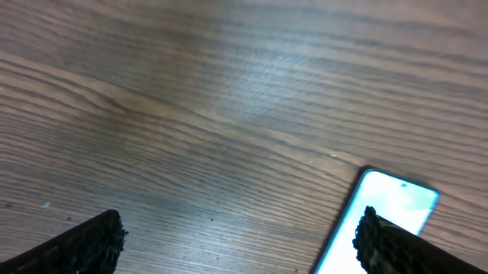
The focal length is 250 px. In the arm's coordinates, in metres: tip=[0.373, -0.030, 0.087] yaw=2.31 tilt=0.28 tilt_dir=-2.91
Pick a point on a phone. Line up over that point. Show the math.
Phone: pixel (404, 201)
Going straight down, the gripper lands at: (225, 157)
Gap right in the picture ≈ 0.148 m
Gap up in the picture ≈ -0.041 m
Picture right, in the arm's axes = (cos(yaw), sin(yaw)) = (cos(2.31), sin(2.31)) = (-0.674, 0.739)
Picture up, in the arm's axes = (-sin(yaw), cos(yaw)) = (-0.739, -0.674)
Move = gap right × picture right + gap up × picture up = 0.148 × (-0.674, 0.739) + (-0.041) × (-0.739, -0.674) = (-0.069, 0.137) m
Target = tip + move = (0.373, -0.030) + (-0.069, 0.137) = (0.304, 0.107) m
Distance to move = √((-0.069)² + 0.137²) = 0.153 m
Already lined up (within 0.02 m)? 0.153 ≥ 0.02, so no
